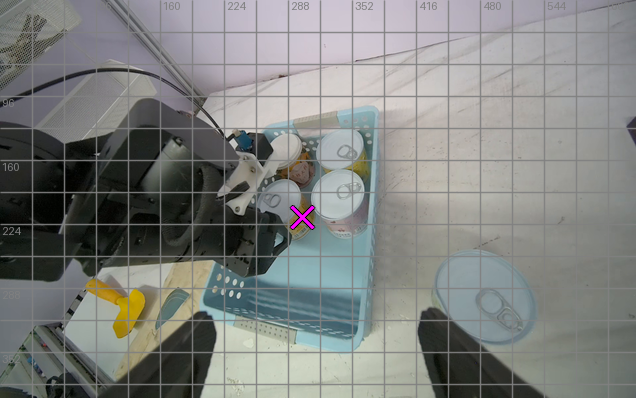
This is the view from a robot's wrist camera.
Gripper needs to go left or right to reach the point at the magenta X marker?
left
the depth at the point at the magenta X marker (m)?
0.343 metres
